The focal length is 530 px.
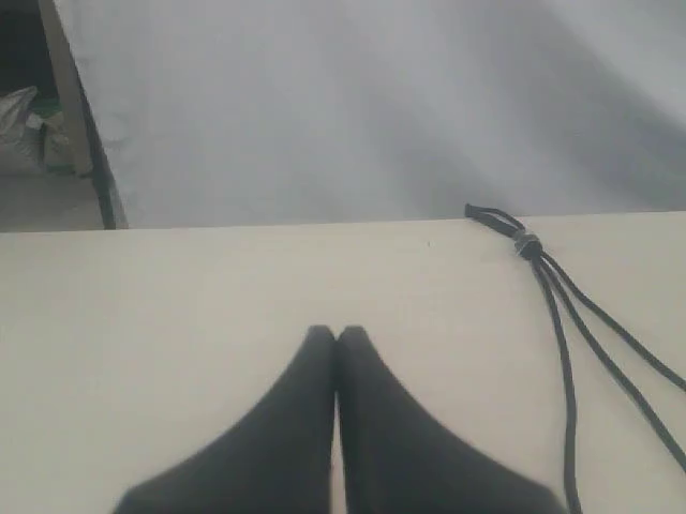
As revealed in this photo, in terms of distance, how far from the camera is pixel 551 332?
47.5cm

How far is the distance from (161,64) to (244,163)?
0.577ft

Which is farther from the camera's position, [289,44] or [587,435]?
[289,44]

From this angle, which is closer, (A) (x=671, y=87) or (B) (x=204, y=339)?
(B) (x=204, y=339)

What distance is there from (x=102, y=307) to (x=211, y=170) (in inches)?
13.27

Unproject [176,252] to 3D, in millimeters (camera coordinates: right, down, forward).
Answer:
(-192, 22, 616)

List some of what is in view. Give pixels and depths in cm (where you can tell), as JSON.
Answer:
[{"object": "cord", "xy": [557, 311]}, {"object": "dark frame post", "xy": [98, 150], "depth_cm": 85.0}]

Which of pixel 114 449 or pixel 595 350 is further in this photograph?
pixel 595 350

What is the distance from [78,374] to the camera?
1.389 feet

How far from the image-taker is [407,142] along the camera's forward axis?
31.34 inches

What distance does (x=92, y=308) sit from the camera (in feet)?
1.67

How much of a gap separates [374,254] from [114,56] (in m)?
0.45

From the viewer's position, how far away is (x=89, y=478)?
1.092 ft

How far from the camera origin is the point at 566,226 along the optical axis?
26.91 inches

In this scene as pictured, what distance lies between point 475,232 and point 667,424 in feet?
1.08

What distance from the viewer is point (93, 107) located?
75.9 cm

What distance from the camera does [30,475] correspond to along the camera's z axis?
33.4 cm

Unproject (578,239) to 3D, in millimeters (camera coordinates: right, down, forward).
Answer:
(291, 7, 651)
